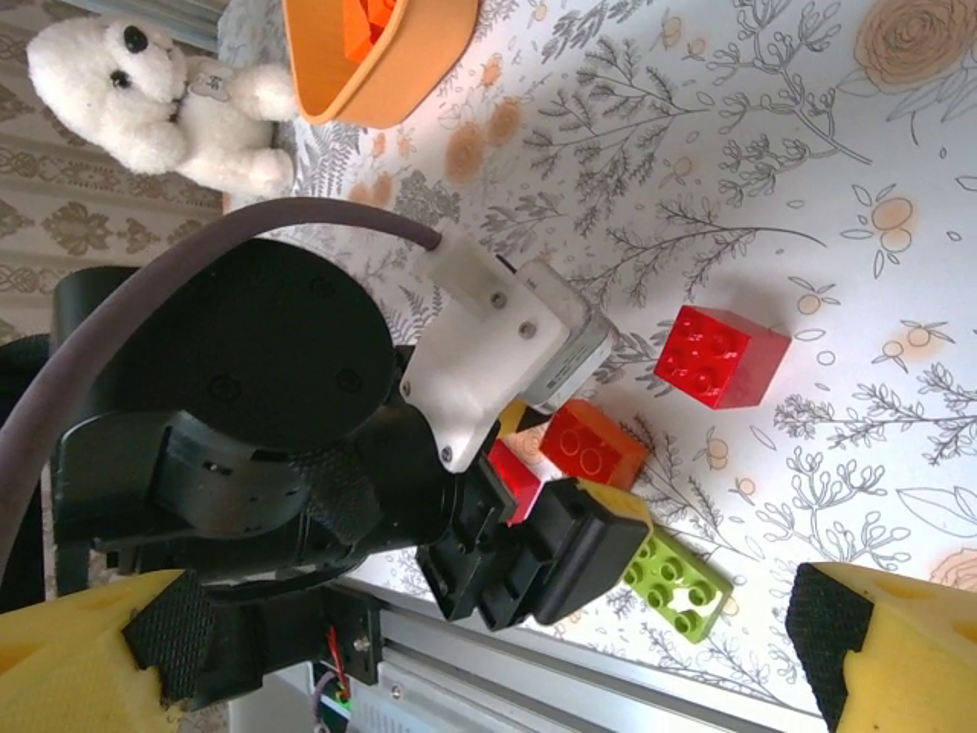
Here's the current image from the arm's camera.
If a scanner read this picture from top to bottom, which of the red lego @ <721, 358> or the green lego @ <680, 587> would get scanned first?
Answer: the red lego
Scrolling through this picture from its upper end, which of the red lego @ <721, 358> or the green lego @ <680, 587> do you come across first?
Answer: the red lego
